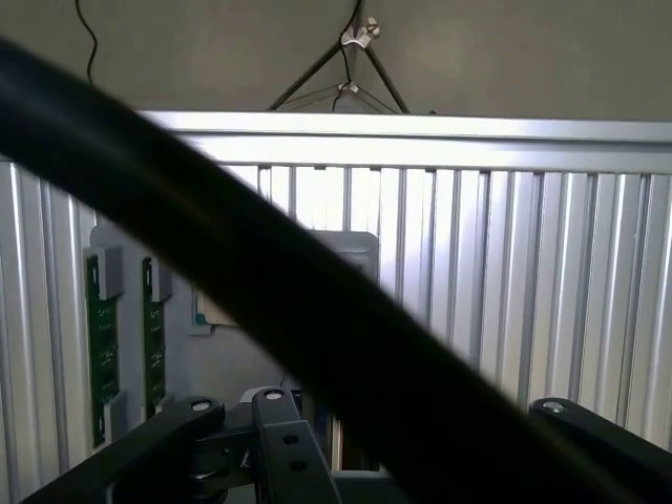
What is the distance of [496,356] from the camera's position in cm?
31.8

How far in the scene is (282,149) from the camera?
299mm

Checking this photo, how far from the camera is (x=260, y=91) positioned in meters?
1.13

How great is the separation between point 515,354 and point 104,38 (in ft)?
4.25

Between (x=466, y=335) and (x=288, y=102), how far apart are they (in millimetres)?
877

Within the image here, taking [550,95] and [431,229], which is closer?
[431,229]

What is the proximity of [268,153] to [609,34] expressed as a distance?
1.31 meters

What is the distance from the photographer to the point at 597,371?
0.32 metres

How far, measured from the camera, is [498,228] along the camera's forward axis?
0.31 metres

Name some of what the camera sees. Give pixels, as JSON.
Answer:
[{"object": "thick black band", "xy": [315, 327]}]

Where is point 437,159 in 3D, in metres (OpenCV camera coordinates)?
(0.074, -0.071, 0.301)

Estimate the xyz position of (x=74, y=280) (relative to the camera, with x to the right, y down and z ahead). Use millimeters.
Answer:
(-194, 18, 304)

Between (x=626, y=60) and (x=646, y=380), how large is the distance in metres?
1.21

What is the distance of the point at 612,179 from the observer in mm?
306

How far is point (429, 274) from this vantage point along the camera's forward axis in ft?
1.02

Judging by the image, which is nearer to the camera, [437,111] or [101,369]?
[101,369]

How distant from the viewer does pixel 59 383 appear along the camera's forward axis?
31.1cm

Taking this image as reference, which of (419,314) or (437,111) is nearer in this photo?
(419,314)
